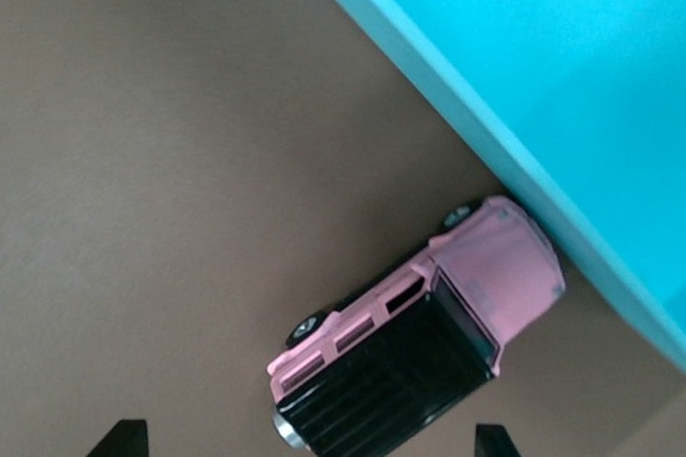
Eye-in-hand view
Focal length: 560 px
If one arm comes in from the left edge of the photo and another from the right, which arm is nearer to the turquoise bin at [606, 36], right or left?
Right.
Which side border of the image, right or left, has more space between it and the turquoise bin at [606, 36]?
Left.
